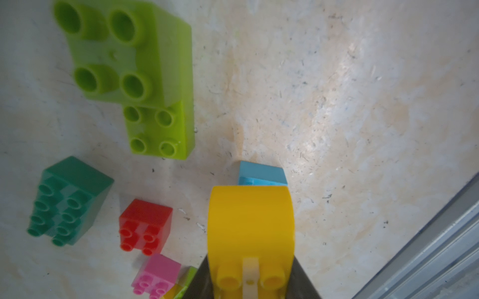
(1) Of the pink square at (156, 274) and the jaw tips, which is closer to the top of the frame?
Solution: the jaw tips
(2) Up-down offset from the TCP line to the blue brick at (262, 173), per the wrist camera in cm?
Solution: 3.0 up
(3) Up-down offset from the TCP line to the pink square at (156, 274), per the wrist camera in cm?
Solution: 7.2 down
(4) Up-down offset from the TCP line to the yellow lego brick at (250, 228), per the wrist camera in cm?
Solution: 3.7 up
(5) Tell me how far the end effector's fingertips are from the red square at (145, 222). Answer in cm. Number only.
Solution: 7.9
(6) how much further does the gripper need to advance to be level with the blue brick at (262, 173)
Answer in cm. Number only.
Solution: 3.2
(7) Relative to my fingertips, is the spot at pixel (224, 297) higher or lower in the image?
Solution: lower
